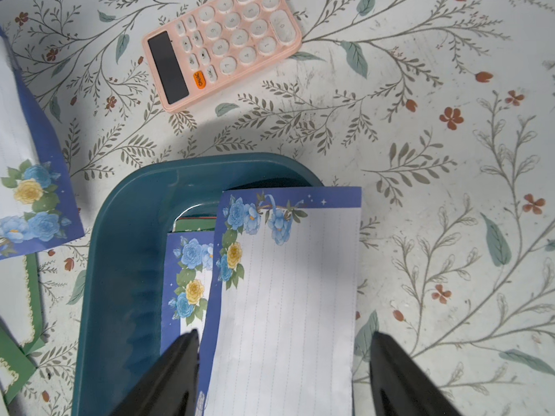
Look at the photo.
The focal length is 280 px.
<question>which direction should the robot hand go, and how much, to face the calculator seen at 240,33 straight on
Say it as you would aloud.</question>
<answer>Five centimetres to the left, ten centimetres up</answer>
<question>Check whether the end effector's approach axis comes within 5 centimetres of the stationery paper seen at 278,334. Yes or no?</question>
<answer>No</answer>
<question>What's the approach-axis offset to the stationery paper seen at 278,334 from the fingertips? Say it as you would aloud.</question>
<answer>Five centimetres</answer>
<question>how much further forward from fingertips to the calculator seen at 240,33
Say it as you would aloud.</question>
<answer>Twenty-three centimetres</answer>
